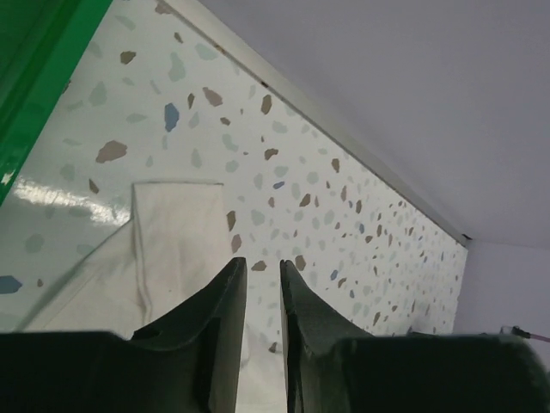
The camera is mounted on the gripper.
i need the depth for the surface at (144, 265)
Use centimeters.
25.4

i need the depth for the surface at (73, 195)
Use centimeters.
21.7

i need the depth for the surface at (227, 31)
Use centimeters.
29.7

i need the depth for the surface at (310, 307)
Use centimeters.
9.0

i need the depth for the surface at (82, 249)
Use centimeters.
22.3

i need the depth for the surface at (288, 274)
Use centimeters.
11.9

